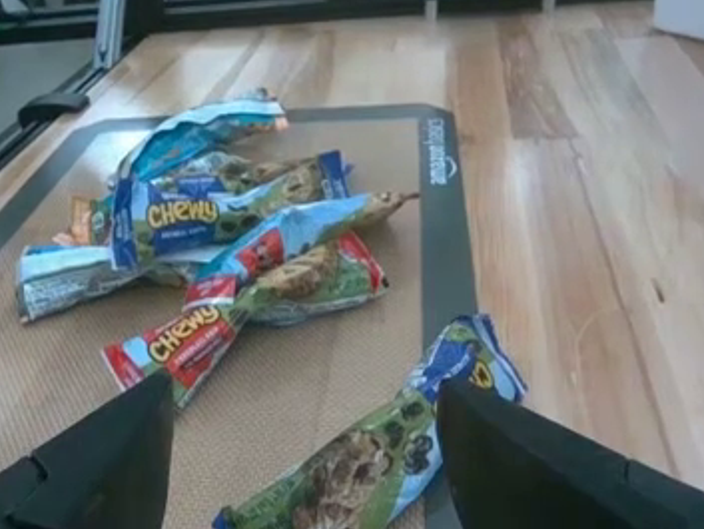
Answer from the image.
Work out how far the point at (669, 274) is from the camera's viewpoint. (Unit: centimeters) That's 32.4 centimeters.
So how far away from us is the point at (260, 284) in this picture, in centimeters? Estimated at 27.7 centimeters.
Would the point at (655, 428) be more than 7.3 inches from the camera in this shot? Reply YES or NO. YES
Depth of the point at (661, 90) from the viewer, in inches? Roughly 19.2 inches from the viewpoint.
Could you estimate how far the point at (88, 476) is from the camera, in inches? Looks like 2.6 inches.
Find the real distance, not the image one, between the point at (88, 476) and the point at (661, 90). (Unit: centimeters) Looks like 50.4 centimeters.
